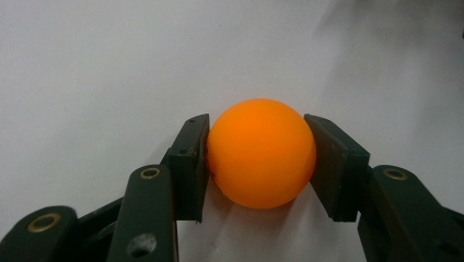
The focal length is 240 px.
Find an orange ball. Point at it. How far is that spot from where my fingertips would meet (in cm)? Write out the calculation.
Where the fingertips would meet: pixel (253, 144), depth ≈ 11.2 cm
Orange ball: pixel (262, 144), depth ≈ 6.4 cm
Forward = object depth - fingertip depth = 6.4 - 11.2 = -4.8 cm
Right of the fingertips ≈ -0.2 cm
Down from the fingertips ≈ -0.3 cm
Straight-line distance = √(forward² + right² + down²) = √((-4.8)² + (-0.2)² + (-0.3)²) = 4.8 cm
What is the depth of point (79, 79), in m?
0.130
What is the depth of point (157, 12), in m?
0.161
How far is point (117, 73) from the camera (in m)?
0.133
